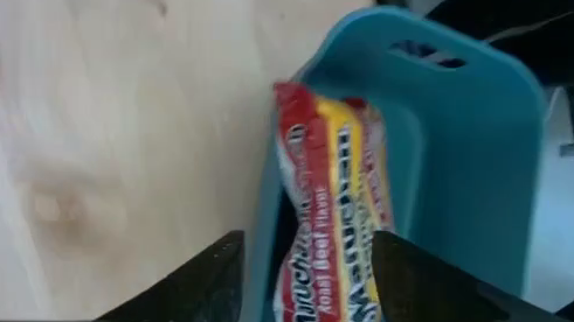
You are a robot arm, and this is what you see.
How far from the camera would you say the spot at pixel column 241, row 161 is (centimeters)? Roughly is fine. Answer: approx. 22 cm
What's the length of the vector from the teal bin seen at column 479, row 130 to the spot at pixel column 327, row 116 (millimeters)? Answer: approx. 131 mm
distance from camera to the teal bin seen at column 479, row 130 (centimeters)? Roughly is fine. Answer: approx. 24 cm
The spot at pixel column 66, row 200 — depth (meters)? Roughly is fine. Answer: approx. 0.18 m
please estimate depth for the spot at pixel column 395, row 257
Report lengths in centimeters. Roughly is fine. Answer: approx. 9 cm
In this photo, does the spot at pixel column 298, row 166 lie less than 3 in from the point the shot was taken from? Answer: no
